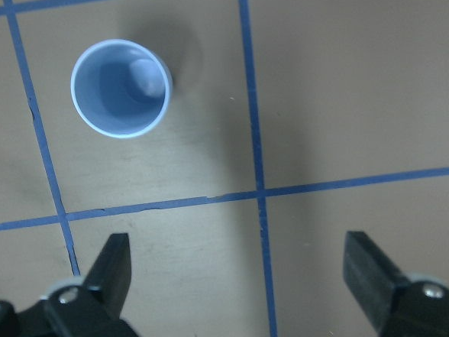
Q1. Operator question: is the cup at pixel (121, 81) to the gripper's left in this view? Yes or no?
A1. Yes.

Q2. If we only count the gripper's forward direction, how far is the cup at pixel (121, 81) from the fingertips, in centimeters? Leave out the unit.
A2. 23.8

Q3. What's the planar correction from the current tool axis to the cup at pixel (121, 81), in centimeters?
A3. 11.3 to the left, 6.7 up

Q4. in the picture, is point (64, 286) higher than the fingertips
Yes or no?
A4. No.

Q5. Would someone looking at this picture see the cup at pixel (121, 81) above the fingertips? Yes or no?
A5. Yes.

